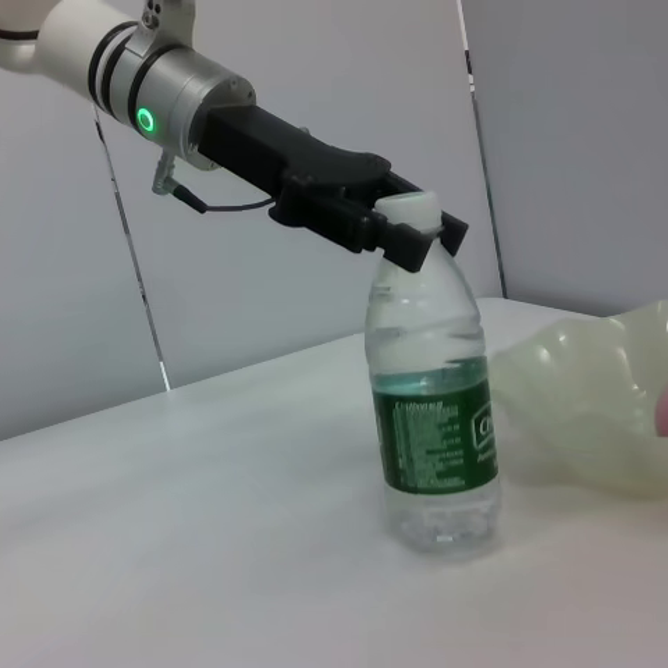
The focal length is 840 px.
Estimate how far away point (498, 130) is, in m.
0.89
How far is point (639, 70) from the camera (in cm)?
68.0
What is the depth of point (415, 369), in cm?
41.9
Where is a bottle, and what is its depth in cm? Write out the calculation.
Pixel: (426, 347)
Endpoints: (415, 275), (453, 552)
Span in the image = √((453 − 415)² + (552 − 275)²) = 280 px
Physical span ≈ 14.9 cm
Distance = focal length × physical span ÷ span in the image = 840 × 14.9 ÷ 280 = 44.7 cm
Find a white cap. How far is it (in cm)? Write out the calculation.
Pixel: (416, 209)
Endpoints: (377, 212), (441, 212)
Span in the image = 441 − 377 = 64 px
Physical span ≈ 3.1 cm
Distance = focal length × physical span ÷ span in the image = 840 × 3.1 ÷ 64 = 40.7 cm
